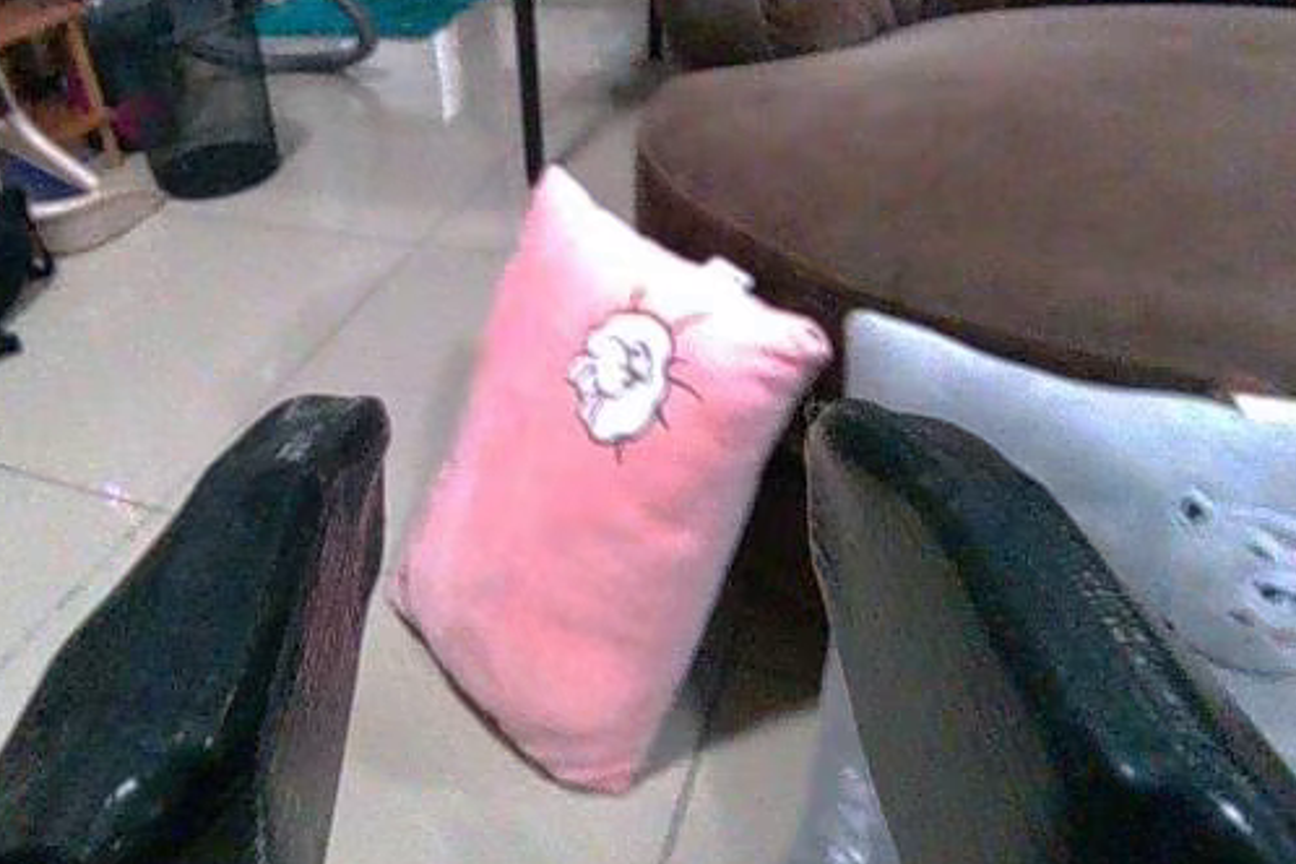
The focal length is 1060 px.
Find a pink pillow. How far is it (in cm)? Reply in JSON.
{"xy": [636, 389], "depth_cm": 62.0}
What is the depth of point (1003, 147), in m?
0.60
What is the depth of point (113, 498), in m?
1.02
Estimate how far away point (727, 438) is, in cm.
60.2
